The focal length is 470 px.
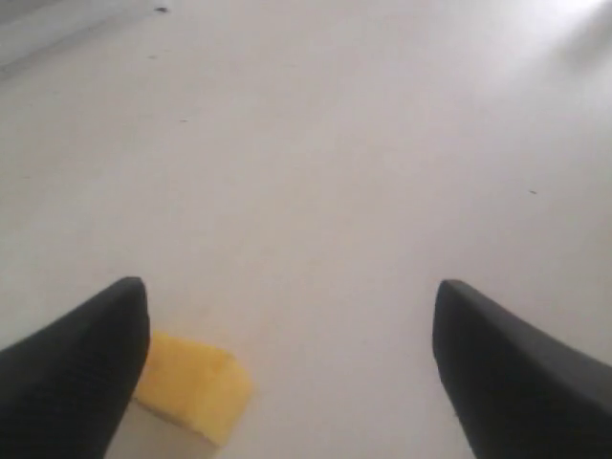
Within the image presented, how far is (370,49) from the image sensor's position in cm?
38.7

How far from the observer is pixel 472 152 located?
0.347 m

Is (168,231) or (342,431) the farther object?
(168,231)

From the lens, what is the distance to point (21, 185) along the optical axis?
29.2 cm

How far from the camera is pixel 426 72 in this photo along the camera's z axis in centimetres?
38.1

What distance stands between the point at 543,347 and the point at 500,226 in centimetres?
25.7

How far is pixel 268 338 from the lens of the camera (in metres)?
0.265

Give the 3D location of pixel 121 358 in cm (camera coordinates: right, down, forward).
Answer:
(-3.5, 2.9, 9.1)

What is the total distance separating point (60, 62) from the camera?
0.335 m

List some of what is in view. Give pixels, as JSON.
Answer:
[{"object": "yellow sponge", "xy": [191, 384]}]

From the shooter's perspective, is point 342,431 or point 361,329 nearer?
point 342,431

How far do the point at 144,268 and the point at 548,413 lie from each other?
243 millimetres

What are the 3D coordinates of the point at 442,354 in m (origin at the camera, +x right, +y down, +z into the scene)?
(0.033, 0.035, 0.114)

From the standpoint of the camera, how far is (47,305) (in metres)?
0.259

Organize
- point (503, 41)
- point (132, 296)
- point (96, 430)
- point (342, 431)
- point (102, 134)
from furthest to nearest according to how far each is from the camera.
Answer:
1. point (503, 41)
2. point (102, 134)
3. point (342, 431)
4. point (132, 296)
5. point (96, 430)

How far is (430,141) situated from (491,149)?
4.6 cm

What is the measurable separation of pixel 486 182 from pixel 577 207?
0.214 feet

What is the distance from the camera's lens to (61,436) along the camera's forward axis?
0.225 feet
